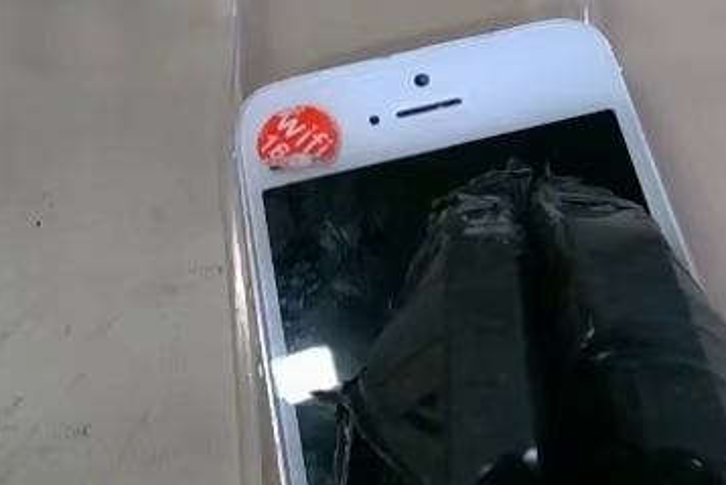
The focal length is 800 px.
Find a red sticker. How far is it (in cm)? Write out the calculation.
Pixel: (301, 134)
Opposite edges: (258, 139), (338, 132)
Size in pixels = √((338 - 258)² + (139 - 132)²) = 80 px
True size ≈ 1.1 cm
Depth = focal length × true size / size in pixels = 800 × 1.1 / 80 = 11.0 cm
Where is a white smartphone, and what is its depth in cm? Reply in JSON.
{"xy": [351, 151], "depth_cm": 11.2}
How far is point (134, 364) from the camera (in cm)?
10.5
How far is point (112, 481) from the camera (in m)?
0.099
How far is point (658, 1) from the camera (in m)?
0.125
